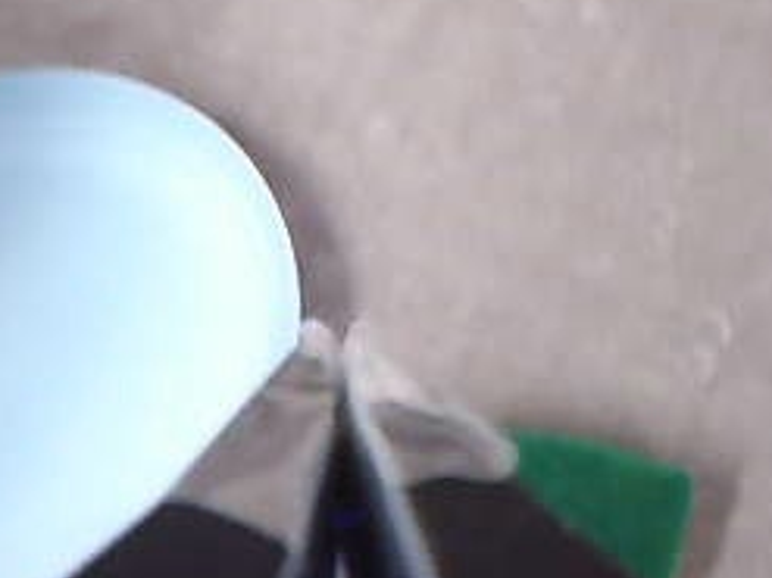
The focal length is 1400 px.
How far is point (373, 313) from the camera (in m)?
0.44
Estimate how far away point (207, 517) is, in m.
0.09
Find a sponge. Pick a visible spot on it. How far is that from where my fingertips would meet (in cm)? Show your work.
Where the fingertips would meet: pixel (342, 370), depth ≈ 13.4 cm
Sponge: pixel (607, 504), depth ≈ 36.3 cm
Ahead = object depth - fingertip depth = 36.3 - 13.4 = 22.9 cm
Right of the fingertips ≈ 6.8 cm
Down from the fingertips ≈ 7.9 cm
Total distance = √(ahead² + right² + down²) = √(22.9² + 6.8² + 7.9²) = 25.2 cm
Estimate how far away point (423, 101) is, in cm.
48.3
